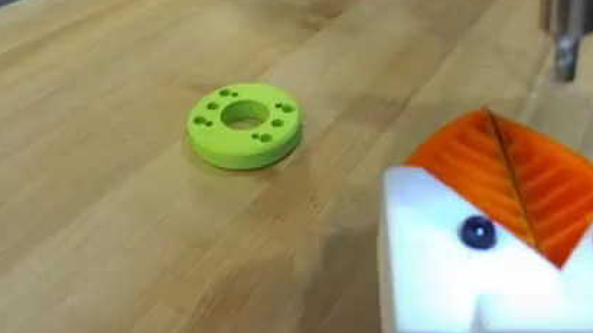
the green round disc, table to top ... 2 cm.
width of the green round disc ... 9 cm.
